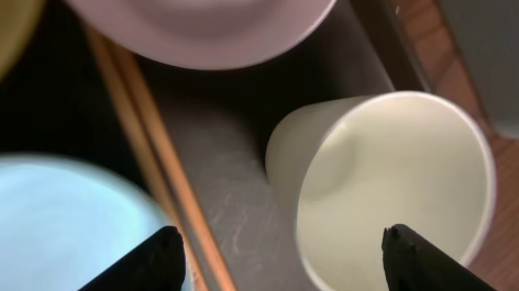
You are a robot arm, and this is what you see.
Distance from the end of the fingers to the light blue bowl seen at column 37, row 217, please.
12.9 cm
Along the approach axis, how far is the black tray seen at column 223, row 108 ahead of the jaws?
9.6 cm
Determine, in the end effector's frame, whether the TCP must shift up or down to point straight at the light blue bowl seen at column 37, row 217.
down
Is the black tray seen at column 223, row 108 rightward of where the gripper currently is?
no
